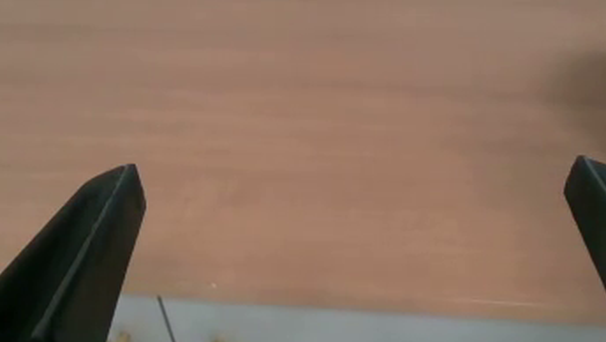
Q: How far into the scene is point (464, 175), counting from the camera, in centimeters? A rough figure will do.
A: 46 cm
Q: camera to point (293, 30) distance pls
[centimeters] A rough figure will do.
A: 66 cm
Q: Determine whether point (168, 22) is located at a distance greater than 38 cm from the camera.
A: yes
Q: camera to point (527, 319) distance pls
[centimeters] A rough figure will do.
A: 36 cm
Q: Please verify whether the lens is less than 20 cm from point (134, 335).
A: no
